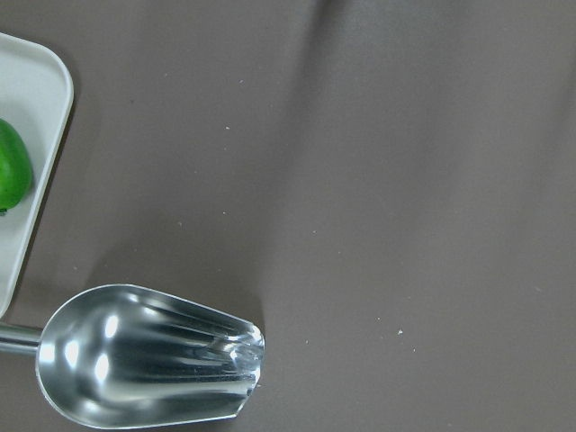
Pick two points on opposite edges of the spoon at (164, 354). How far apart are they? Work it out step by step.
Real size ≈ 14.9 cm
Edge pixels: (36, 359), (263, 351)
Size in the image = sqrt((263 - 36)^2 + (359 - 351)^2) = 227 px
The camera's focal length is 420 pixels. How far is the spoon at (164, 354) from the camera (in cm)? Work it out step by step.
Depth = focal length * real size / size in the image = 420 * 14.9 / 227 = 27.6 cm
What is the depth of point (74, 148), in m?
0.314
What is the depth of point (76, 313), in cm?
27.5
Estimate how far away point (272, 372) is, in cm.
31.5
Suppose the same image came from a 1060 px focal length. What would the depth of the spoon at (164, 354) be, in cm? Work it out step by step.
Depth = focal length * real size / size in the image = 1060 * 14.9 / 227 = 69.6 cm
